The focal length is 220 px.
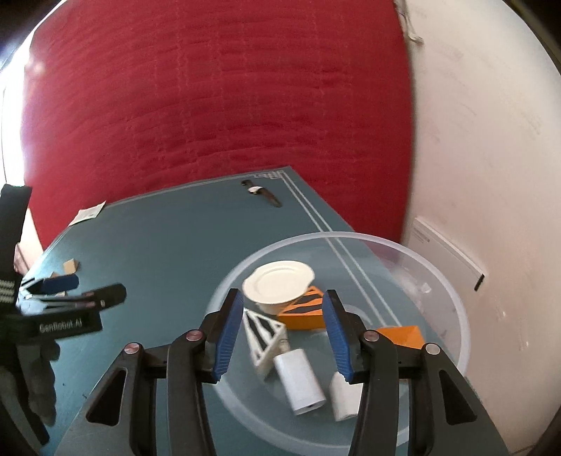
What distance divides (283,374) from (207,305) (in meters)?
0.124

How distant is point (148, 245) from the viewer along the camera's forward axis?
1.074 feet

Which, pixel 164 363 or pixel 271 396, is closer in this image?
pixel 164 363

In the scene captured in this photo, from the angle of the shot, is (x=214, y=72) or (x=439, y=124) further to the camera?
(x=439, y=124)

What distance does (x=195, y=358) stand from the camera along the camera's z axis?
0.064m

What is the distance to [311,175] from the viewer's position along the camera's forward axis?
67.5cm

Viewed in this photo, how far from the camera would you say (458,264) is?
1.811ft

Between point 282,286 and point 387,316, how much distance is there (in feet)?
0.356

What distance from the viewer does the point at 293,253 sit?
0.797 feet

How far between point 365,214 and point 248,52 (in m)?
0.702

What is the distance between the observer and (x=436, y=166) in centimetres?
60.6

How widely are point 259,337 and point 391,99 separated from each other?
82.0 centimetres

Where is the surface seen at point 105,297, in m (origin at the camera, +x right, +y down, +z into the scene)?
(-0.143, 0.050, 0.127)

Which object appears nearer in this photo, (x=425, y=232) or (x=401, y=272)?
(x=401, y=272)

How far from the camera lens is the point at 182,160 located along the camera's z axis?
583mm

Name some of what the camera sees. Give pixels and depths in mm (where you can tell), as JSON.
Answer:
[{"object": "orange striped block", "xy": [303, 312], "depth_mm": 164}, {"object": "white striped wedge", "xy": [265, 337], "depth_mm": 147}, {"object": "white wall", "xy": [491, 140]}, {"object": "white cylinder", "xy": [302, 379], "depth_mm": 117}, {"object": "clear plastic bowl", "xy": [445, 302]}, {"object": "white cup", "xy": [277, 284], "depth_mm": 196}]

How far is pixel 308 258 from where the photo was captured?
0.815 ft

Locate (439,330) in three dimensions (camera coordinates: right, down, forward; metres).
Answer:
(0.151, 0.089, 0.150)
